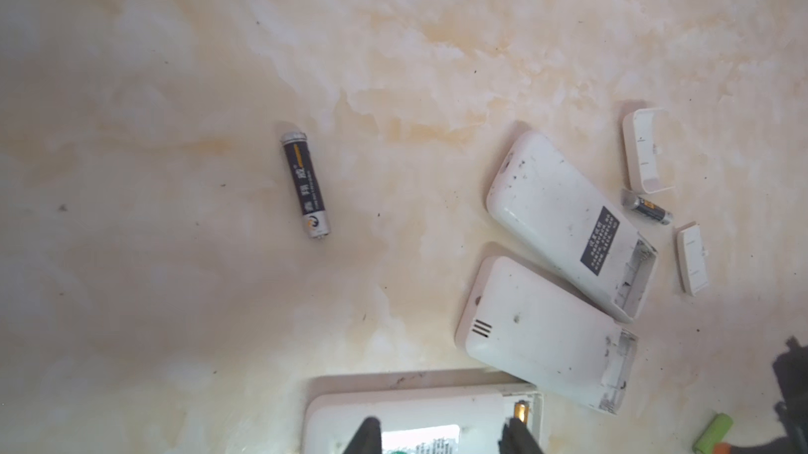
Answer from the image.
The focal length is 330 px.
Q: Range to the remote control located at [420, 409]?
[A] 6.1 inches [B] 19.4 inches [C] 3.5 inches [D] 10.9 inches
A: [A]
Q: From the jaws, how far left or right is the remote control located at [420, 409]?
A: 0.3 inches to the left
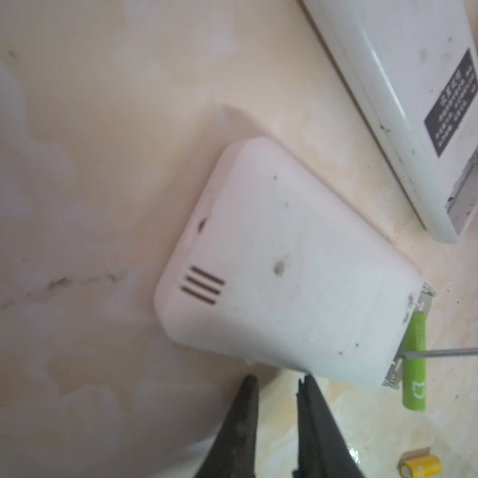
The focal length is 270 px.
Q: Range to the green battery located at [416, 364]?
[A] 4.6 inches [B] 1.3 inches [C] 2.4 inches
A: [A]
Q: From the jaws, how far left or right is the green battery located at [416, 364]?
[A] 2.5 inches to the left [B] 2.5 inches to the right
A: [B]
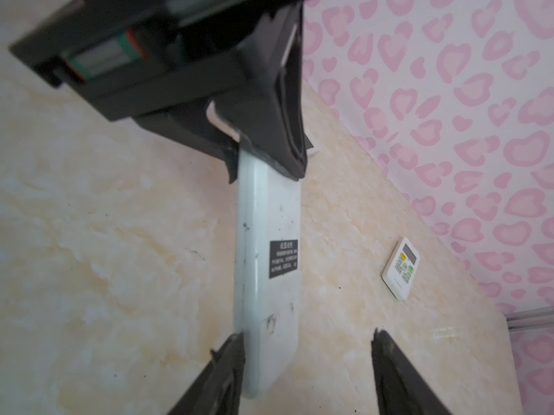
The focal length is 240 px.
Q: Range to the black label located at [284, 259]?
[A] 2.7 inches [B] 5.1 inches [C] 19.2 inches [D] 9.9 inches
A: [B]
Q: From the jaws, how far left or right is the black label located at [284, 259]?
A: 0.4 inches to the left
